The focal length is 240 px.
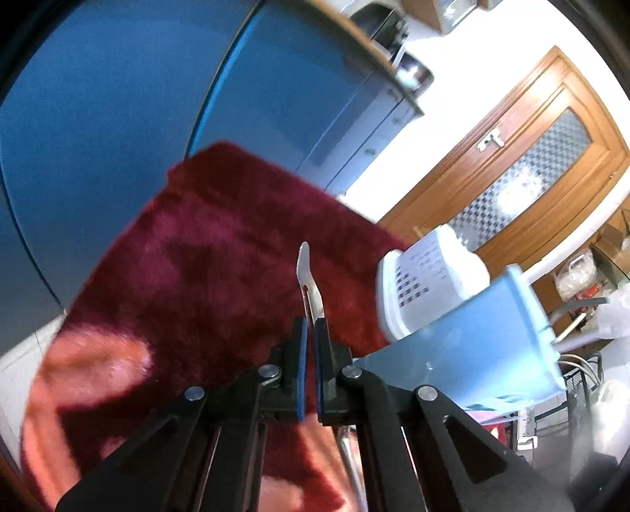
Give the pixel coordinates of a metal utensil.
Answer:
(308, 283)

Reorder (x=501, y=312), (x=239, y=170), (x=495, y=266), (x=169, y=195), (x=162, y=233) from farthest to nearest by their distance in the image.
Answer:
(x=495, y=266), (x=239, y=170), (x=169, y=195), (x=162, y=233), (x=501, y=312)

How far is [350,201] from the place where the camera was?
1.627m

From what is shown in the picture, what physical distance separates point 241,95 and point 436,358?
0.497 metres

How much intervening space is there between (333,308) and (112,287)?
0.561 ft

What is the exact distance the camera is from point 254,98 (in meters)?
0.398

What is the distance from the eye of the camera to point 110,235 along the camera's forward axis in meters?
0.381

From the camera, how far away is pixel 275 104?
456 millimetres

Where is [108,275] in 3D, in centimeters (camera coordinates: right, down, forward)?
(-12.9, 0.8, 11.1)

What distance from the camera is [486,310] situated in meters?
0.101

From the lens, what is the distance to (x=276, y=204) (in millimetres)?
243

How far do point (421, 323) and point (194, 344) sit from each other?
186mm

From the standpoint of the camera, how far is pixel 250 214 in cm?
21.4

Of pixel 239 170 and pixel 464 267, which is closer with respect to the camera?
pixel 464 267

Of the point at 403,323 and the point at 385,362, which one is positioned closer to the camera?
the point at 385,362

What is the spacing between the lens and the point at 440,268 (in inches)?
8.05

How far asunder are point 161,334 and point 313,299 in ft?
0.297

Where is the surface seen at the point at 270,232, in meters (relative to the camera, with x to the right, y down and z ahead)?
(-0.039, -0.027, 0.214)
